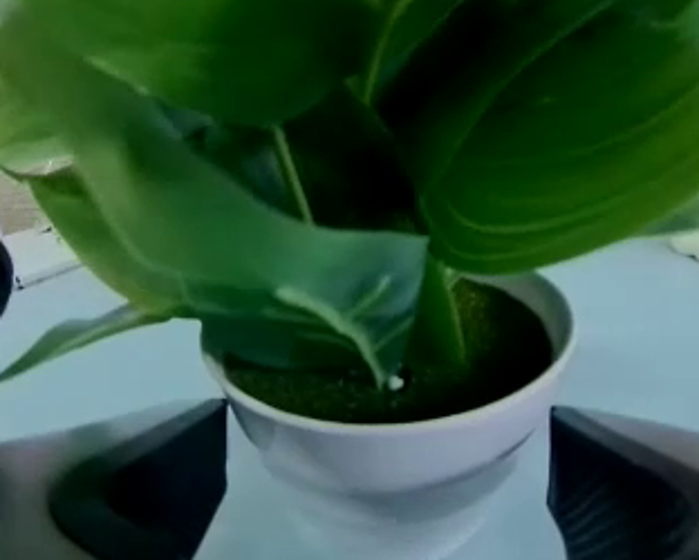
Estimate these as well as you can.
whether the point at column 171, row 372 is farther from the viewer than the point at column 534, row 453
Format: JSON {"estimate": true}
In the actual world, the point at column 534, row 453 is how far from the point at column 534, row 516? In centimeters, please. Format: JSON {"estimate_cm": 3.3}
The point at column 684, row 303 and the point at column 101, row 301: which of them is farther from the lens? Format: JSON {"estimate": "point at column 101, row 301"}
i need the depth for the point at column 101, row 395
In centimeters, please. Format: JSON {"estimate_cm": 20.5}
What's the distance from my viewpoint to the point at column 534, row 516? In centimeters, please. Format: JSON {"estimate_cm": 10.8}
